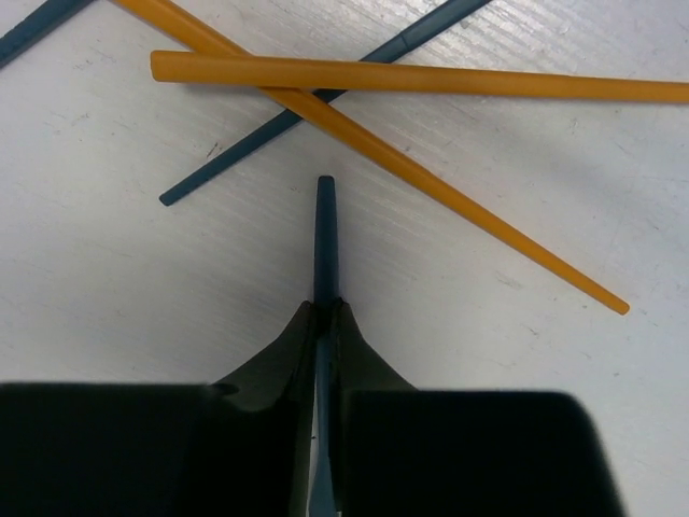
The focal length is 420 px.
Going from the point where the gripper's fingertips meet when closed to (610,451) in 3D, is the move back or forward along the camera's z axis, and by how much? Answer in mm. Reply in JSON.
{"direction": "forward", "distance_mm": 27}

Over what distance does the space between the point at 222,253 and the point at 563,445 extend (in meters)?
0.126

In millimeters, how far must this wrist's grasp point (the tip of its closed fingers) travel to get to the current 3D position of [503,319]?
63

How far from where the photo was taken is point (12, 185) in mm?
134

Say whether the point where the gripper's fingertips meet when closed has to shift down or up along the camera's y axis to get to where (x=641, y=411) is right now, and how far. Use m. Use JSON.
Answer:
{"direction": "down", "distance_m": 0.042}

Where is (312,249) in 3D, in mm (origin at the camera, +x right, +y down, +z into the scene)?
(-11, -5, 140)

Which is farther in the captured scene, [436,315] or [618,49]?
[436,315]

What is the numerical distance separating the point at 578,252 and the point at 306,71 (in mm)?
102

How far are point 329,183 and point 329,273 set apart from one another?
0.094 ft

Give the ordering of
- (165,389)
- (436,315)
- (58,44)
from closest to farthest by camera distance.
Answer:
(165,389) → (58,44) → (436,315)

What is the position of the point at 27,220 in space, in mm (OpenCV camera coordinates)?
(-106, -15, 139)

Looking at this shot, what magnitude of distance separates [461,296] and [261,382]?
0.089 m

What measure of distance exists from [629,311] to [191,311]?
0.512 feet

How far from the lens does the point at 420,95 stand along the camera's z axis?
118 millimetres

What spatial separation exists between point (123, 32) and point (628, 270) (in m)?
0.170

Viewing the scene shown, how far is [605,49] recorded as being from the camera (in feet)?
0.363

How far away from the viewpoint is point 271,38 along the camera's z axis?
0.368 ft

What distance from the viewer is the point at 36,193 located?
13.5 cm

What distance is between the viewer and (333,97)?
0.116 meters

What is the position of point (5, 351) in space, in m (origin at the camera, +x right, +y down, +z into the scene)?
(-0.134, 0.034, 0.165)

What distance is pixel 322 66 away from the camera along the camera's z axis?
0.343 ft

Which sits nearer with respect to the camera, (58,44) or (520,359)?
(58,44)

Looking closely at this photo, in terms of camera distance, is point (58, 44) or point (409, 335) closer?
point (58, 44)

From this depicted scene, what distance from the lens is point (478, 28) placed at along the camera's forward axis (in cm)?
11.0

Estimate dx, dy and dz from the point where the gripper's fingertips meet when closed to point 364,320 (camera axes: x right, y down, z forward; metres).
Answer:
(0.013, 0.003, 0.002)

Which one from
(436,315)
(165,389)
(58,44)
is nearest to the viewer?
(165,389)

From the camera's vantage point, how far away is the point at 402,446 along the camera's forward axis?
31mm
